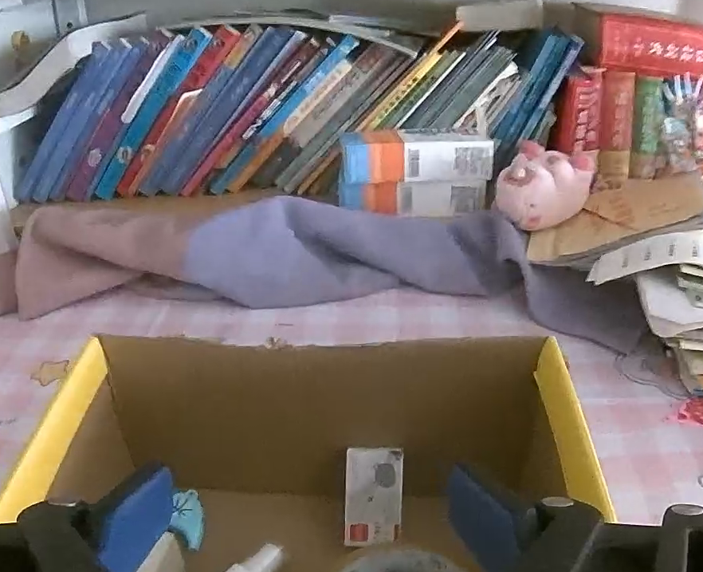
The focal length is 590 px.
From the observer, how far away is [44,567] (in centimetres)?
6.4

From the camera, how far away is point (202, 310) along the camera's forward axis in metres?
0.524

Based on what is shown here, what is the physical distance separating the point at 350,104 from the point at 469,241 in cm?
18.8

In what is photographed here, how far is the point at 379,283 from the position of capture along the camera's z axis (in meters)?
0.543

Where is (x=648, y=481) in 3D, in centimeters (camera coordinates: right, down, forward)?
(19.6, 12.3, 33.9)

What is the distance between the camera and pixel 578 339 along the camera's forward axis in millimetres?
475

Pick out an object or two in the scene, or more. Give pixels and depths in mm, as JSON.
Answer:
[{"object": "purple cloth", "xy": [265, 254], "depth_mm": 521}, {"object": "bookshelf", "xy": [327, 118], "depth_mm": 609}, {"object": "tape roll", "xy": [448, 570], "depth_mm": 254}, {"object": "small white carton", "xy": [372, 496], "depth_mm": 301}, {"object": "yellow-sided cardboard box", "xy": [563, 405], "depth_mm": 247}]

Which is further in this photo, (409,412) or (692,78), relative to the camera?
(692,78)

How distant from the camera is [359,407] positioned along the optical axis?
30.2cm

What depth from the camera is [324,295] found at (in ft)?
1.735

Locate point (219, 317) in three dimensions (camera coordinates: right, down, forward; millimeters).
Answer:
(-115, 27, 513)

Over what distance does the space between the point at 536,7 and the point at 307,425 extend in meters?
0.532

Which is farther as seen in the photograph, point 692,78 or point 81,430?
point 692,78

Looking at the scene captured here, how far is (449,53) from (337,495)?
437 millimetres

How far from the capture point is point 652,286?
42.4cm

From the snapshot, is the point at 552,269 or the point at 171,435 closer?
the point at 171,435

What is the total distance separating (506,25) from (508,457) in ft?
1.555

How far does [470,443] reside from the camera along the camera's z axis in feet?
1.018
